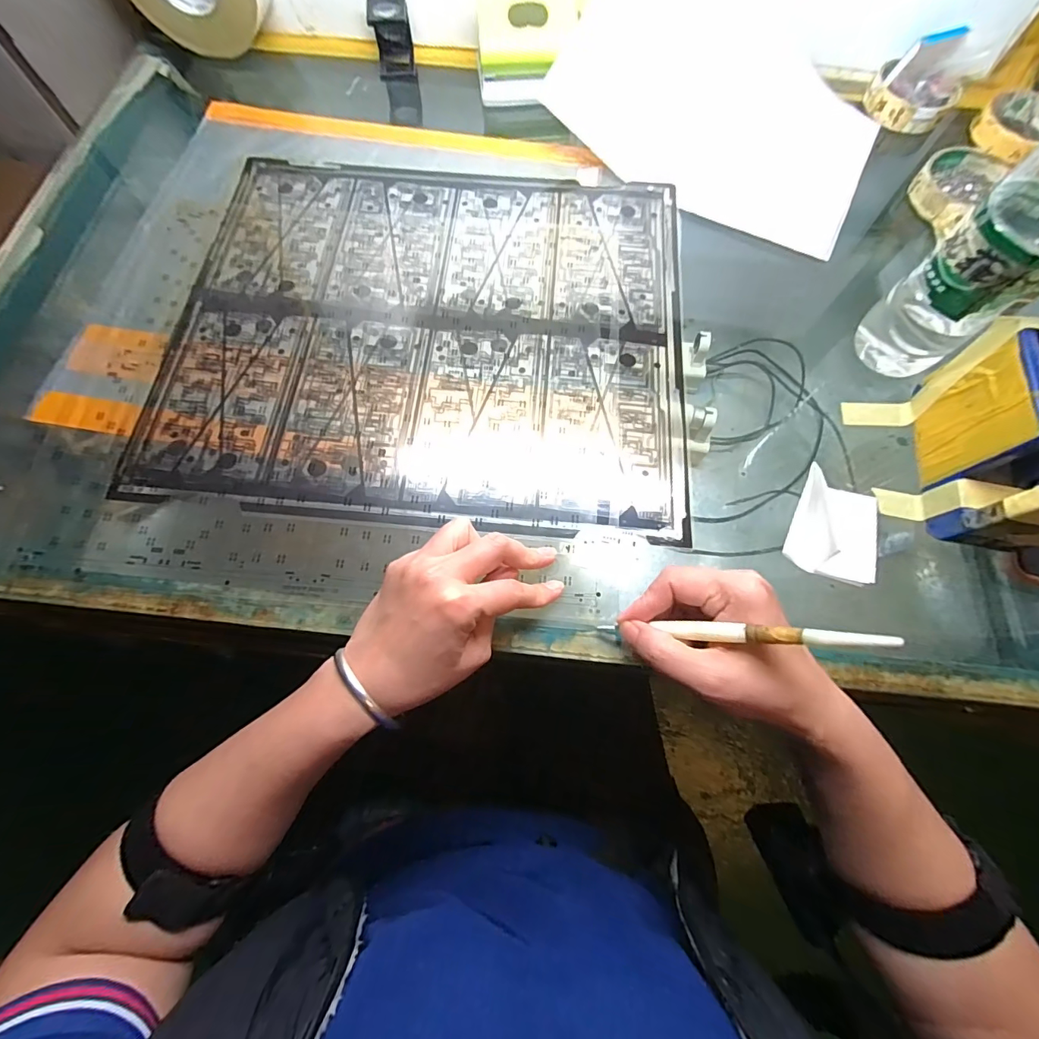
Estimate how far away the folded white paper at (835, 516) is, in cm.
29.9
